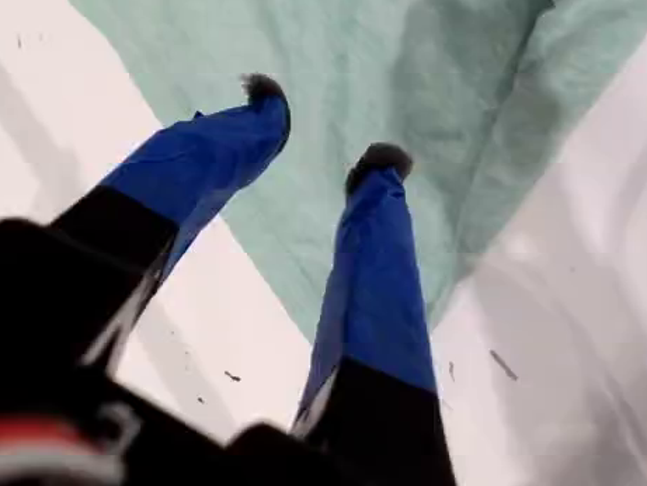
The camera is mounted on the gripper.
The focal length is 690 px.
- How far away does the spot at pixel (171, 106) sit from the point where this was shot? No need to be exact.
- 0.38 m
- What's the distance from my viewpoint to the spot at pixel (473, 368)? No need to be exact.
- 0.33 m
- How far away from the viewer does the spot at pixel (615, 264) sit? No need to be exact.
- 0.28 m
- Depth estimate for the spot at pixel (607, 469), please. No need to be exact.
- 0.30 m
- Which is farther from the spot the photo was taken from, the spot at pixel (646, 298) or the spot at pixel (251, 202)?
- the spot at pixel (251, 202)
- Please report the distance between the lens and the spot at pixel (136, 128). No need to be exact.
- 0.40 m
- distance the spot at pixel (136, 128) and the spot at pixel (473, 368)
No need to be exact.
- 0.23 m
